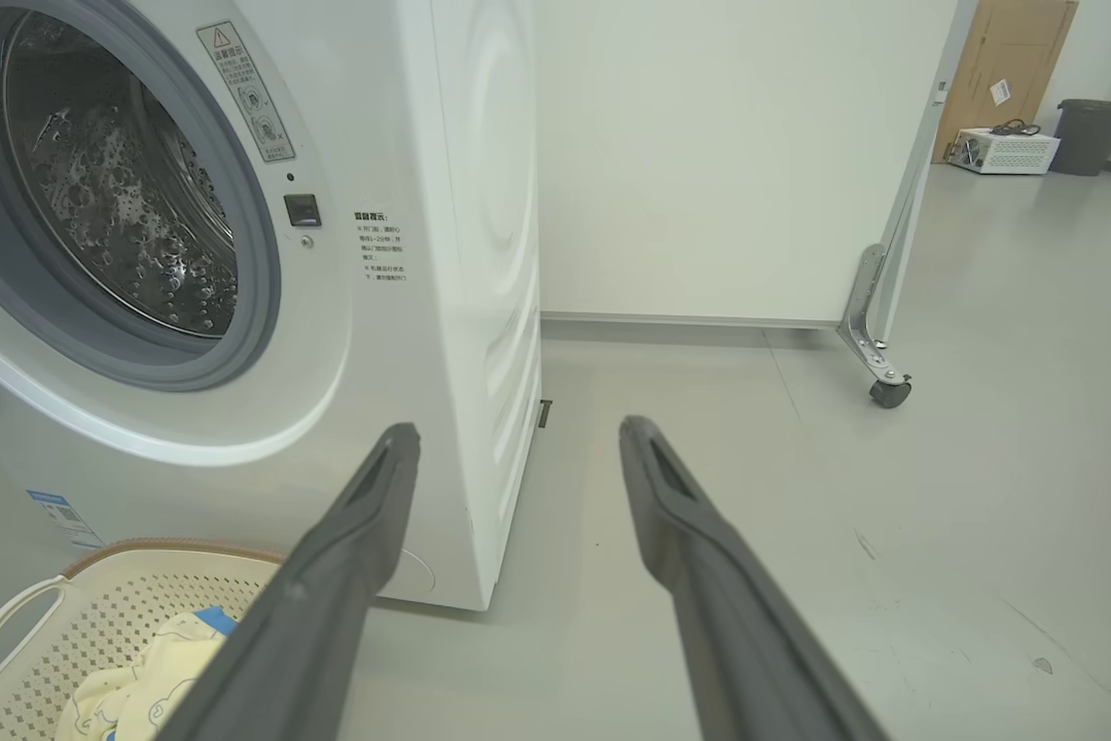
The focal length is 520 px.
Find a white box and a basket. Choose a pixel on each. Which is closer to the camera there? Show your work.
White box: pixel (1003, 152), depth: about 216.4 cm
Basket: pixel (48, 619), depth: about 48.2 cm
Compare the depths: 48.2 < 216.4
Closer: basket
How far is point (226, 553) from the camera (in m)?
0.527
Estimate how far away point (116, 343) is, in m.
0.481
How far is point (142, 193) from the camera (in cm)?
58.6
